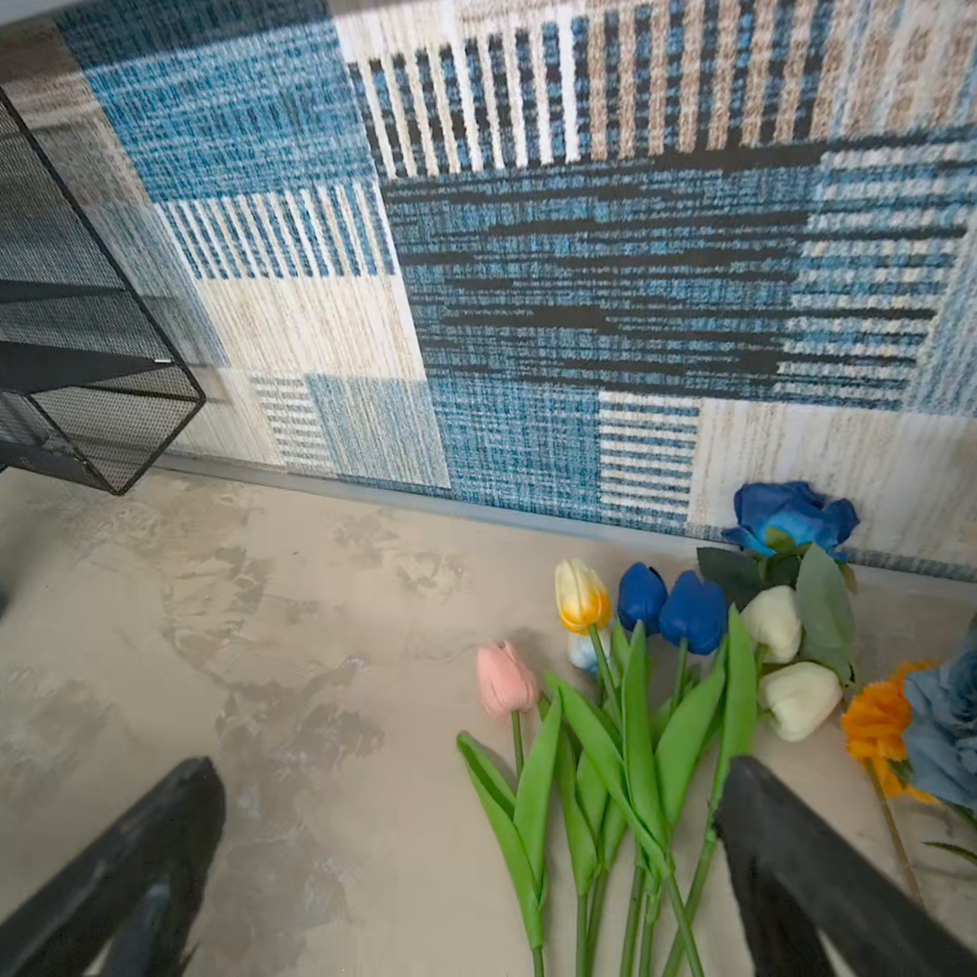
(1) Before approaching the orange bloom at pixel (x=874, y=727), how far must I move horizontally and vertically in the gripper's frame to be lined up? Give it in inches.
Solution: Right 8.1 inches, then down 5.4 inches
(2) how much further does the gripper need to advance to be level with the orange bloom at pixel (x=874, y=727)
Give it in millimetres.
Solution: 129 millimetres
